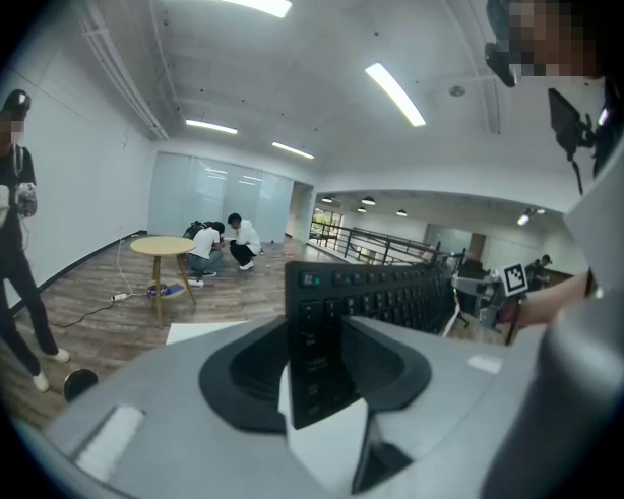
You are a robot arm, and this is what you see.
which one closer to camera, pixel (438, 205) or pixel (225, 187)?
Pixel (225, 187).
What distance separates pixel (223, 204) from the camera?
Approx. 3.58 m.
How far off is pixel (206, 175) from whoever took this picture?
Approx. 3.15 m.
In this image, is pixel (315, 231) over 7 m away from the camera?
No.
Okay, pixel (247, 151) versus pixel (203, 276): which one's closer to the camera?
Pixel (203, 276).
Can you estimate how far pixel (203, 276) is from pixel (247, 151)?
Approx. 3.45 m.
